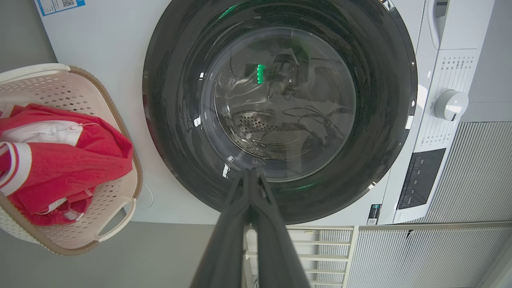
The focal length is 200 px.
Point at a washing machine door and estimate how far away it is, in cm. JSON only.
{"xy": [167, 119], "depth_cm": 34.5}
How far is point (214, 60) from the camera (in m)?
0.335
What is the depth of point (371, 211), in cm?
41.5
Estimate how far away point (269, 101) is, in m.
0.368
